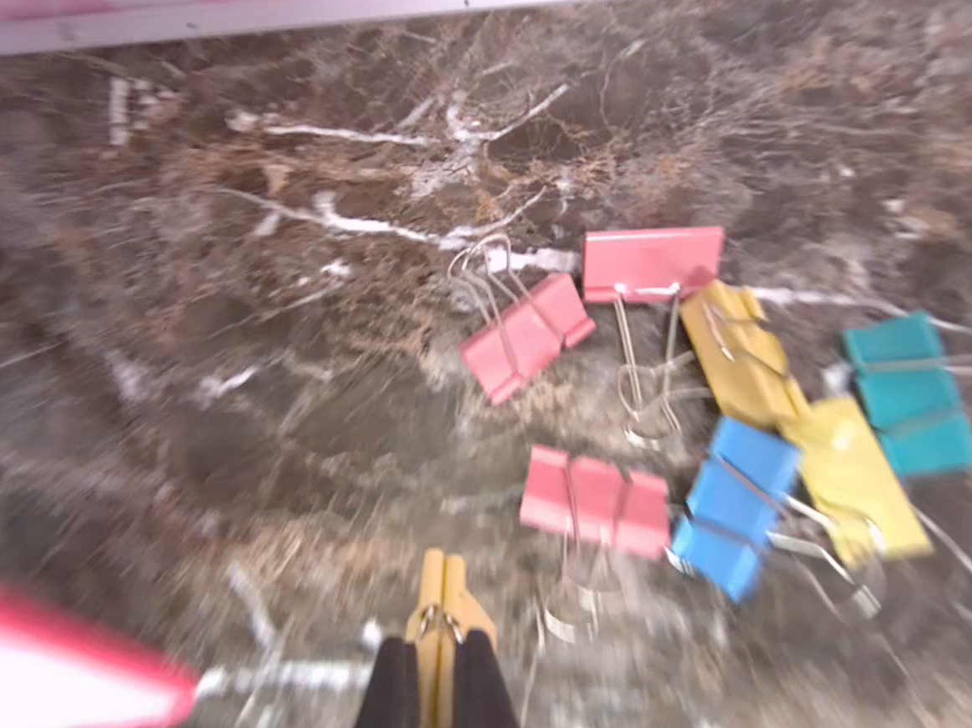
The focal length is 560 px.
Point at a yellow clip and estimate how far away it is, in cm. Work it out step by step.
Location: (758, 396)
Edge pixels: (704, 372), (777, 339)
Apparent size = sqrt((777 - 704)**2 + (372 - 339)**2) = 80 px
Actual size ~ 2.9 cm
Distance from the camera = focal length * actual size / apparent size = 560 * 2.9 / 80 = 20.3 cm
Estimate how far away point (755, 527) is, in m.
0.187
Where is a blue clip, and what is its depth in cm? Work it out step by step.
Location: (720, 539)
Edge pixels: (706, 577), (764, 432)
Apparent size = sqrt((764 - 706)**2 + (577 - 432)**2) = 156 px
Actual size ~ 5.1 cm
Distance from the camera = focal length * actual size / apparent size = 560 * 5.1 / 156 = 18.3 cm
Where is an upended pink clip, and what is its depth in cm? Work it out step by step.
Location: (581, 500)
Edge pixels: (527, 484), (668, 520)
Apparent size = sqrt((668 - 527)**2 + (520 - 484)**2) = 146 px
Actual size ~ 5.0 cm
Distance from the camera = focal length * actual size / apparent size = 560 * 5.0 / 146 = 19.2 cm
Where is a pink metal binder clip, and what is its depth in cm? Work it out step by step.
Location: (541, 323)
Edge pixels: (470, 246), (547, 364)
Apparent size = sqrt((547 - 470)**2 + (364 - 246)**2) = 141 px
Actual size ~ 6.0 cm
Distance from the camera = focal length * actual size / apparent size = 560 * 6.0 / 141 = 23.8 cm
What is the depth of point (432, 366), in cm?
24.0
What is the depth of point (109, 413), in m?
0.259
